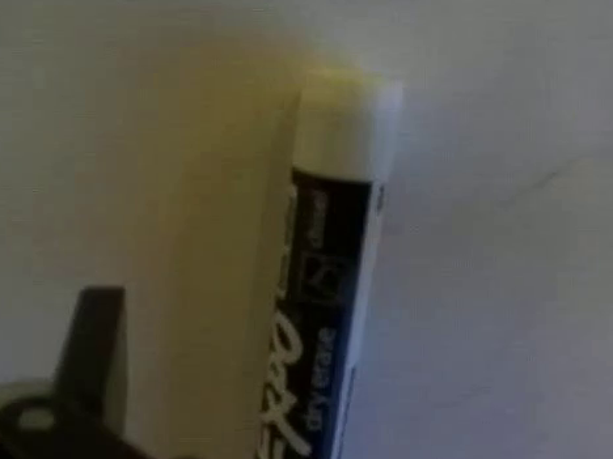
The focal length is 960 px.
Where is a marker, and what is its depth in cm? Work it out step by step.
Position in the image: (349, 100)
Edge pixels: (275, 294), (364, 308)
Size in the image = √((364 − 275)² + (308 − 294)²) = 90 px
Real size ≈ 1.7 cm
Depth = focal length × real size / size in the image = 960 × 1.7 / 90 = 18.1 cm
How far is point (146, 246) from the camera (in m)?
0.195
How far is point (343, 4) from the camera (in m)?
0.185
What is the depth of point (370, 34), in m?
0.187
